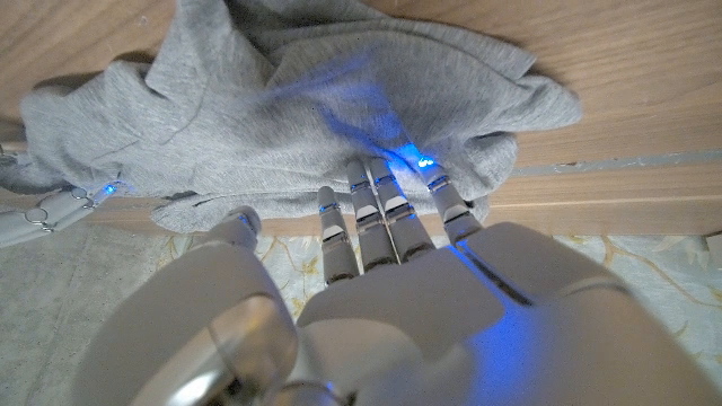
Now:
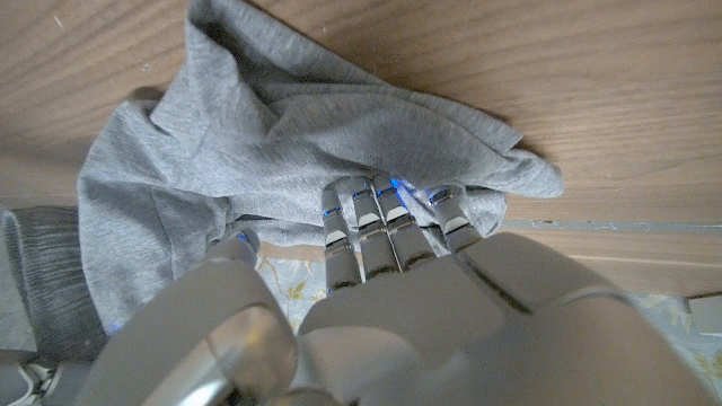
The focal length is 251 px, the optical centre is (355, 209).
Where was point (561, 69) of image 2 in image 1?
out of view
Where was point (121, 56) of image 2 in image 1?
[114, 10]
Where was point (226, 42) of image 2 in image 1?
out of view
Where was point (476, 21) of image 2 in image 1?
out of view
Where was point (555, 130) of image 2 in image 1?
[593, 48]
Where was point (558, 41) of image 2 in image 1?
out of view
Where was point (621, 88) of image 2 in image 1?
out of view
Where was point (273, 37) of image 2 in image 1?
out of view
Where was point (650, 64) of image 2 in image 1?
out of view
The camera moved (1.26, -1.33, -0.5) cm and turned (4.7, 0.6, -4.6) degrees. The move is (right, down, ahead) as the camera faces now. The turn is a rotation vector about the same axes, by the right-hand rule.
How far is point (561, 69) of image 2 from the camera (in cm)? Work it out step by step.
In image 1: out of view, so can't triangulate
Estimated depth ~ 10.2 cm
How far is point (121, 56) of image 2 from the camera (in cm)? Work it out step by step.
In image 1: (114, 10)
Lens distortion: small, but non-square pixels can throw off triangulation
Estimated depth ~ 13.1 cm
